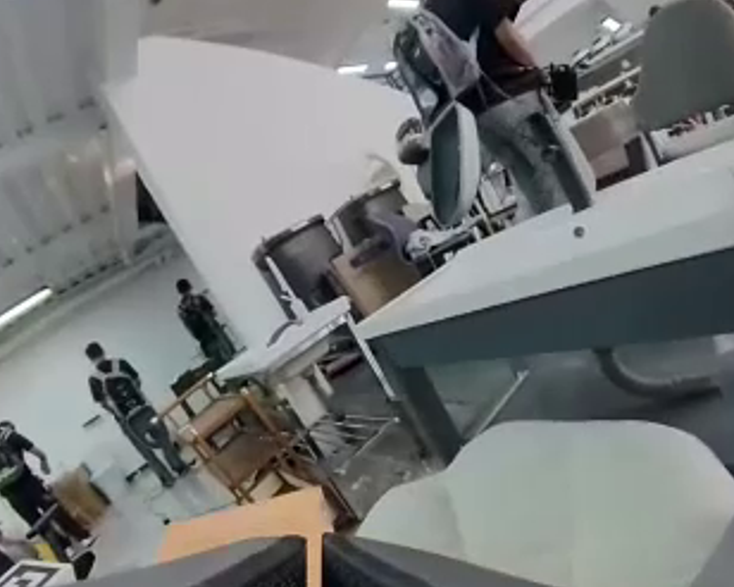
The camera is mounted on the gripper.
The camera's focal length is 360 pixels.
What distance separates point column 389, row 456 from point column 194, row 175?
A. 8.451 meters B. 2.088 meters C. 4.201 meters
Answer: B
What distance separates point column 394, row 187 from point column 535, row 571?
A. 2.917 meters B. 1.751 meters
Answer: A
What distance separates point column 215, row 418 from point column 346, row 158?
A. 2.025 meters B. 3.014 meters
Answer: B
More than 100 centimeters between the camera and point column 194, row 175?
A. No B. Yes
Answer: B
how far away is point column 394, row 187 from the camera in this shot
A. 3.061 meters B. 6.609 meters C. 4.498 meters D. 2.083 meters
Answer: A
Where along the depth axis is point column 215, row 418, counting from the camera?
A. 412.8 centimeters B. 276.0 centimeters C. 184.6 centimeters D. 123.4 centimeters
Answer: D
